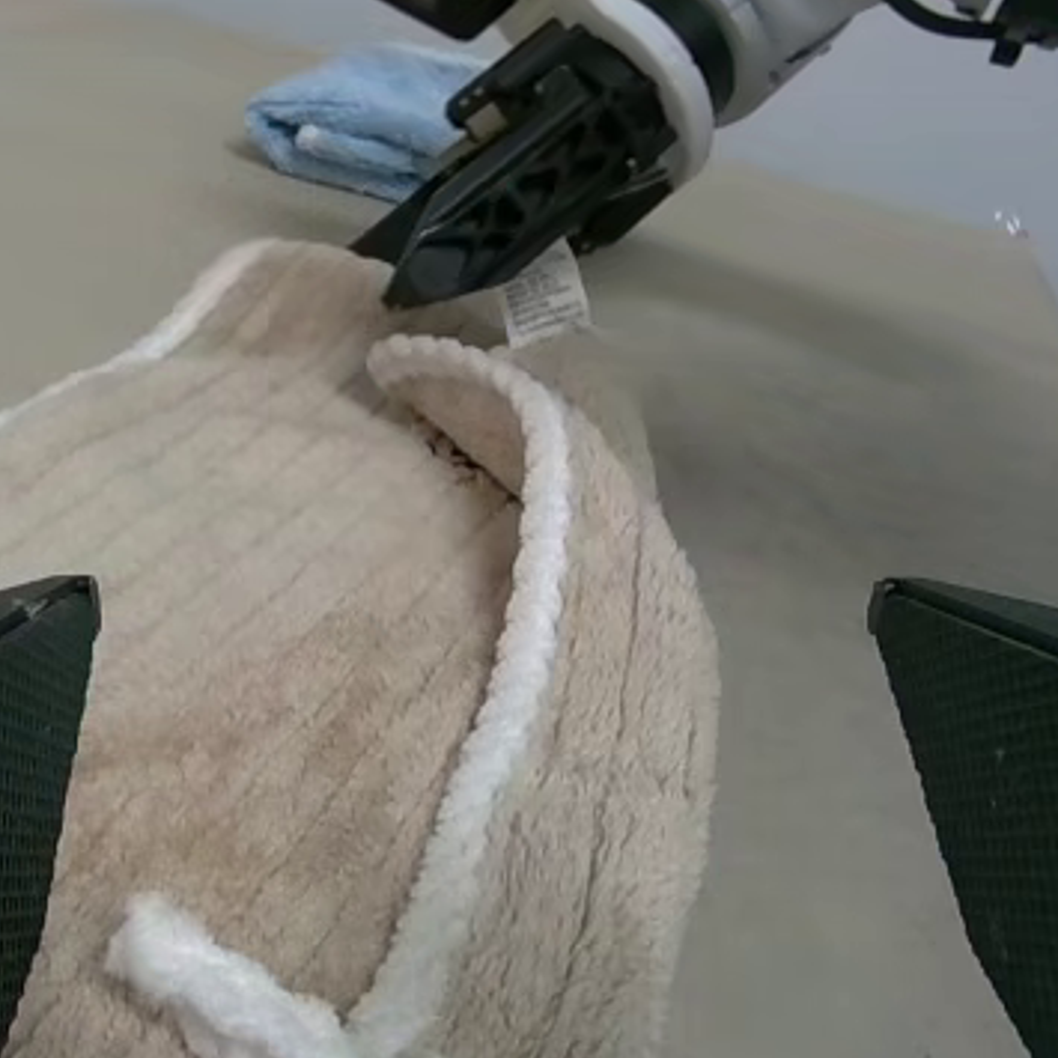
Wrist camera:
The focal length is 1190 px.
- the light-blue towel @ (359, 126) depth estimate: 0.491 metres
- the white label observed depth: 0.327 metres
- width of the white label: 0.021 metres
